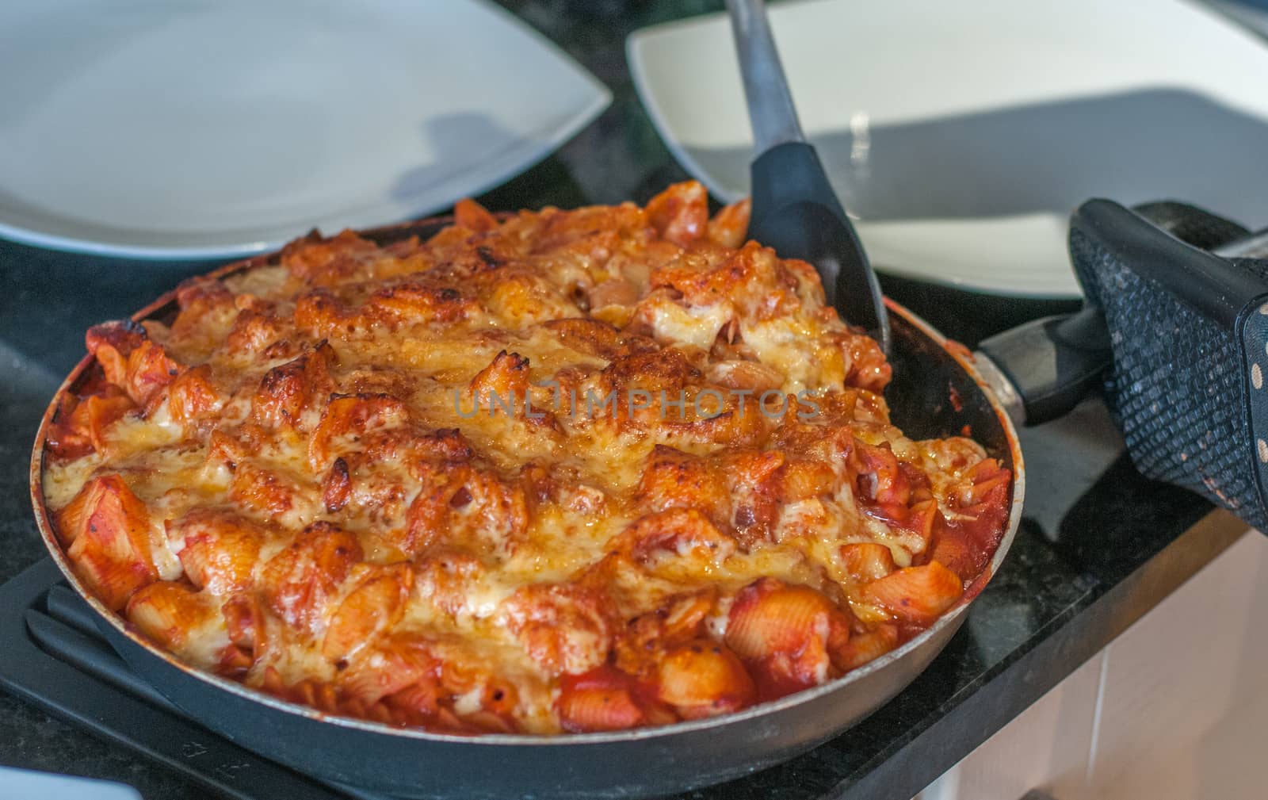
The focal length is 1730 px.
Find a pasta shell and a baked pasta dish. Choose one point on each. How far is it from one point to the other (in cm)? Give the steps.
Pasta shell: at (108, 539), depth ≈ 45.3 cm
Baked pasta dish: at (515, 480), depth ≈ 46.6 cm
Difference across the image ≈ 10.7 cm
Depth difference = 46.6 − 45.3 = 1.3 cm
Distance = √(difference across the image² + depth difference²) = √(10.7² + 1.3²) = 10.8 cm
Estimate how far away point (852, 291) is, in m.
0.574
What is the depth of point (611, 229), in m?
0.580
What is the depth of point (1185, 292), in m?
0.513
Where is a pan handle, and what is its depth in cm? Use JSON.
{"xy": [1084, 334], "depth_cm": 56.9}
